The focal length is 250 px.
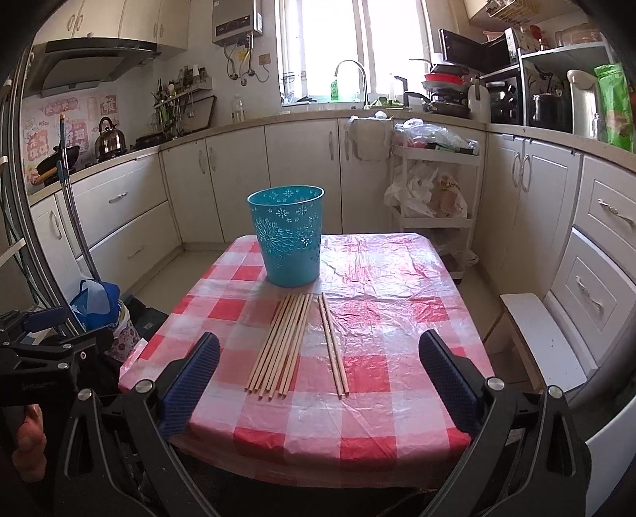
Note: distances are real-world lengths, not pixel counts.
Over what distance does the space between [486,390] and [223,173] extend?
1436 millimetres

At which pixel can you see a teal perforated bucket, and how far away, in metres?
(287, 235), 0.379 metres

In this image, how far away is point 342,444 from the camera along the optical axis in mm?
194

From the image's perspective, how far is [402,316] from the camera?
1.162ft

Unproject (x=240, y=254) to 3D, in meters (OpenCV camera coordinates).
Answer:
(-0.187, -0.028, 0.557)

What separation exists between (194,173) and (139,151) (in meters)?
0.41

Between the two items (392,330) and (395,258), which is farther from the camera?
(395,258)

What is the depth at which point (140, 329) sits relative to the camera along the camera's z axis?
883mm

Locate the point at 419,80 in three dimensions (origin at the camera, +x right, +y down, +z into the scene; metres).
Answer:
(0.700, -1.307, 1.238)

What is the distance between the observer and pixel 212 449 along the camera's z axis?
216mm

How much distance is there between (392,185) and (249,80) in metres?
1.37

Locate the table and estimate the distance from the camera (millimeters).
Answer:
[398,278], 439 millimeters

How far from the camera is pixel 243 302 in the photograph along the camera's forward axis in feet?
1.34

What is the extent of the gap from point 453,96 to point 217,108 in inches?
64.44

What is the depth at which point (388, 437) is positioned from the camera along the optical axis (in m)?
0.19

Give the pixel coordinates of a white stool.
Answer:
(545, 338)

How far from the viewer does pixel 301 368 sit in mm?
287

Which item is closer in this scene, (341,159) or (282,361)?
(282,361)

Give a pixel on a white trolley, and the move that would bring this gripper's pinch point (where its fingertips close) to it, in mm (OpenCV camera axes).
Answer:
[433, 199], offset (522, -344, 878)

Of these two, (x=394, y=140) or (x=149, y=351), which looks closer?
(x=149, y=351)

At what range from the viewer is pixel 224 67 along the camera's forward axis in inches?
50.68
